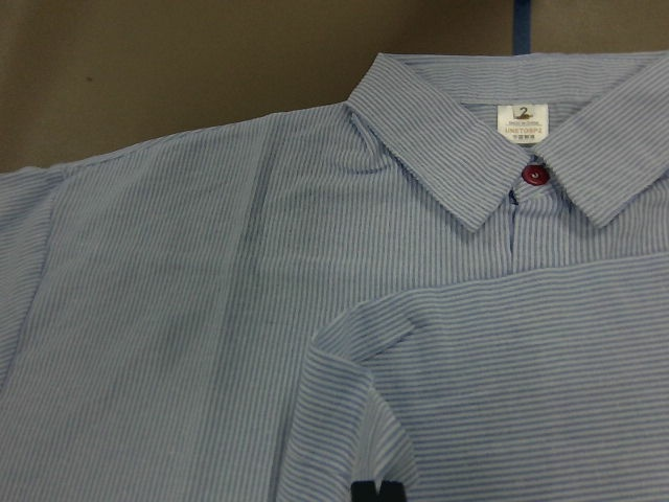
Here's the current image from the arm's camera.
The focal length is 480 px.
If you stretched a string from point (305, 89) straight to point (548, 204), how long would it be?
=> 154 millimeters
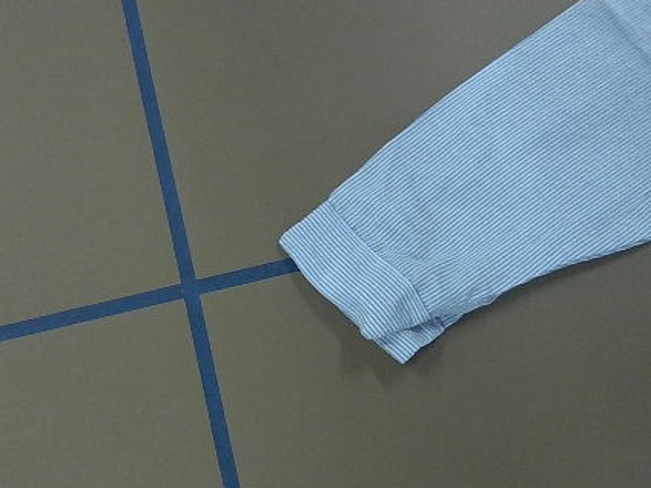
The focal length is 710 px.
If you stretched a string from point (258, 169) straight to point (60, 252), how long would it be?
=> 142 millimeters
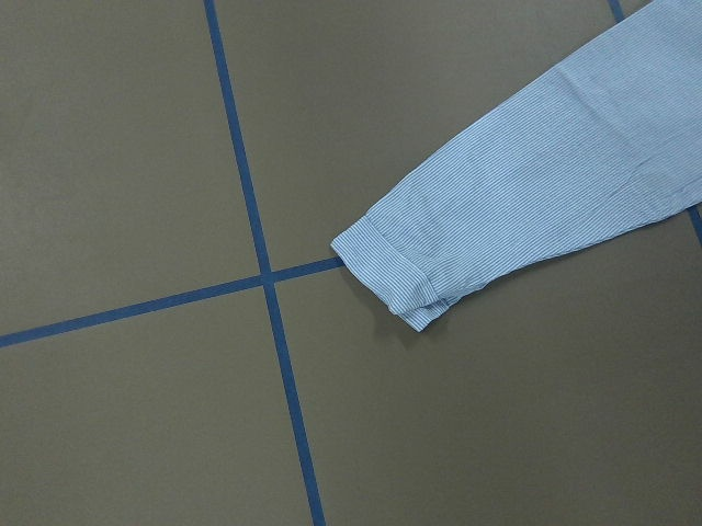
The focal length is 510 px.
If you stretched a string from point (199, 423) straight to point (598, 470), how long would it be?
=> 344 millimeters
